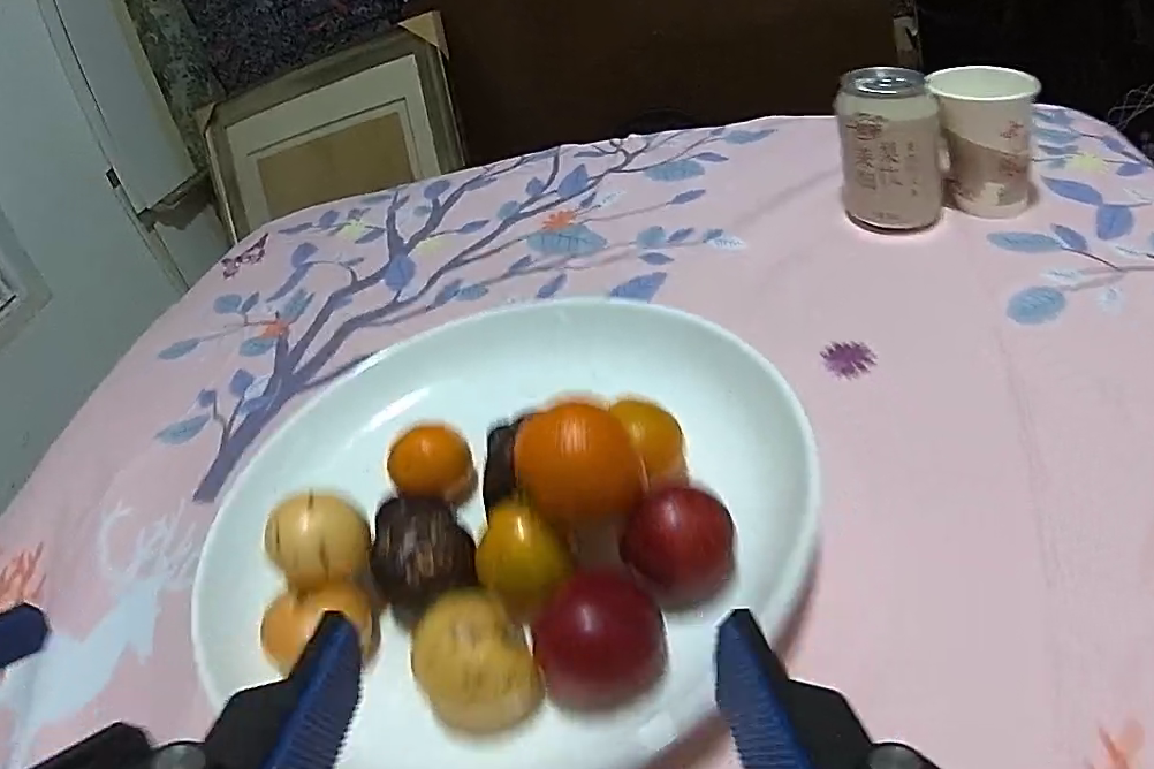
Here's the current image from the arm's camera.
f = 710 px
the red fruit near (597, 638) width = 0.039 m.
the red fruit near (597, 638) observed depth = 0.201 m.
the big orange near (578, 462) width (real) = 0.042 m.
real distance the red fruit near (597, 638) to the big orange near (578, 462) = 0.058 m.
